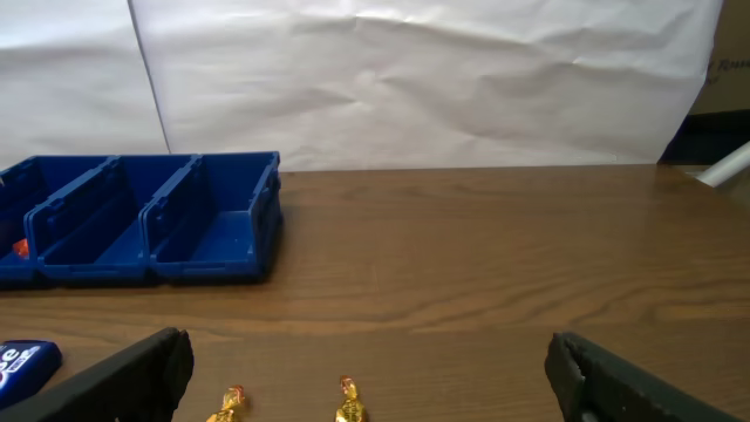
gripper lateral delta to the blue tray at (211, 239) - left: 19.3 centimeters
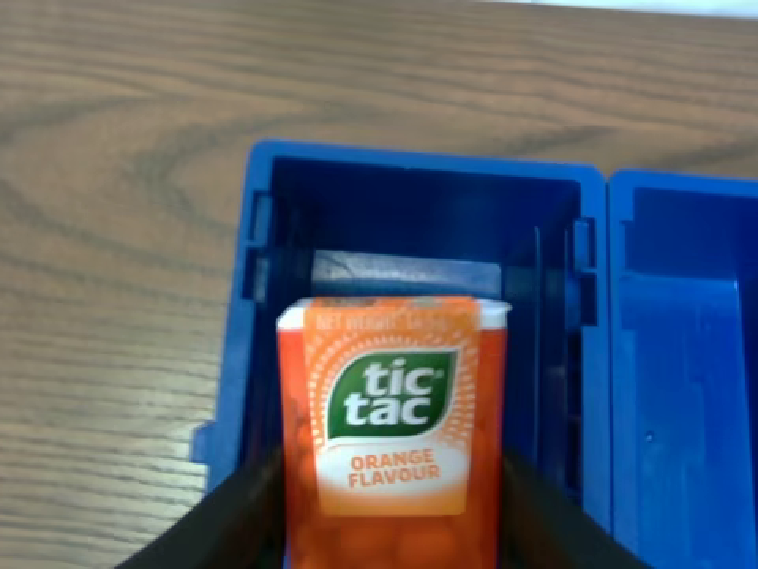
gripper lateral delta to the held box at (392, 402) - right: 0.2 centimeters
